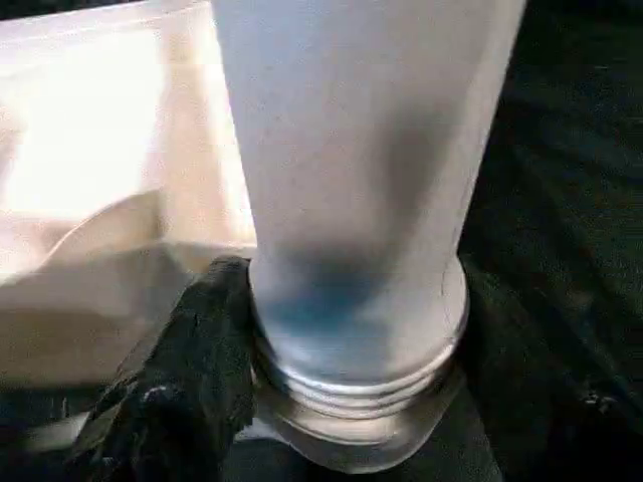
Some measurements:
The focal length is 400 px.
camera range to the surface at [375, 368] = 7.6 centimeters
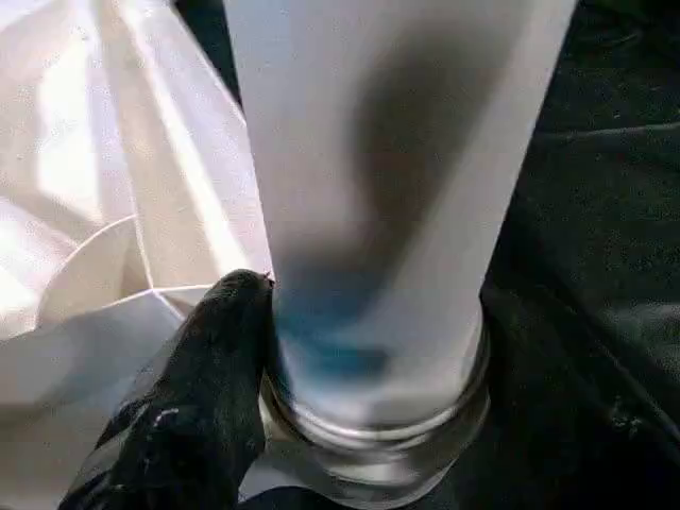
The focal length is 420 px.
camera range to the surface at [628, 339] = 16.9 centimeters
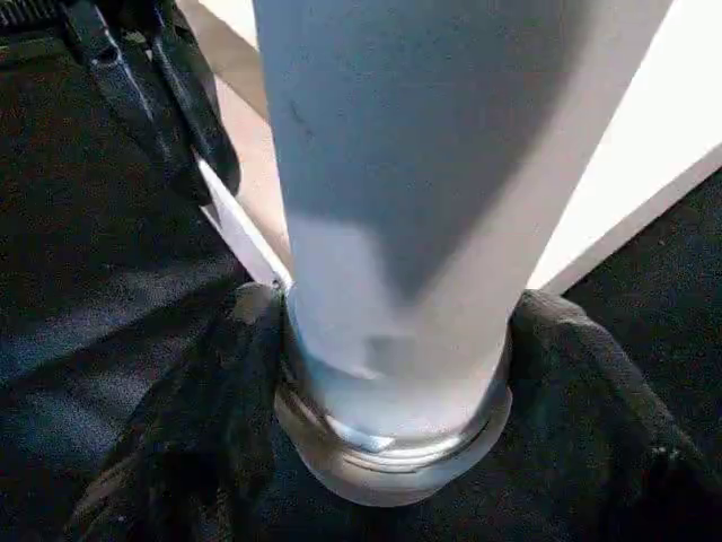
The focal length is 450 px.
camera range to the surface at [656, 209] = 22.4 centimeters
